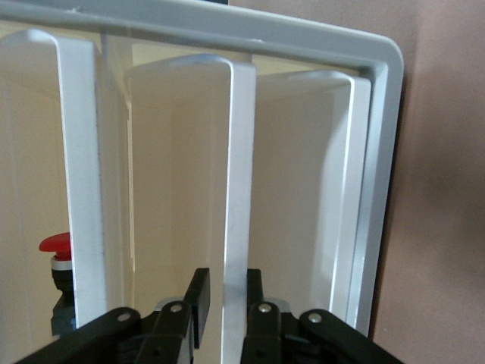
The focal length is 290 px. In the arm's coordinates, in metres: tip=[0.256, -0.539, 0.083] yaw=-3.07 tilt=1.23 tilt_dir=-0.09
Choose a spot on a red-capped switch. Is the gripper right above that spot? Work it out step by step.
Red-capped switch: at (55, 245)
Going straight down, the gripper lands at: (321, 284)
Error right in the image ≈ -0.028 m
Error up in the image ≈ 0.031 m
Image right, in the arm's axes = (cos(yaw), sin(yaw)) = (cos(-3.07), sin(-3.07)) = (-0.997, -0.072)
Image up, in the arm's axes = (-sin(yaw), cos(yaw)) = (0.072, -0.997)
Move = error right * image right + error up * image up = -0.028 * (-0.997, -0.072) + 0.031 * (0.072, -0.997) = (0.030, -0.029) m
New position = tip + move = (0.256, -0.539) + (0.030, -0.029) = (0.286, -0.568) m
Length of the move = sqrt(0.030^2 + (-0.029)^2) = 0.042 m
Lined up (within 0.02 m)? 0.042 >= 0.02, so no
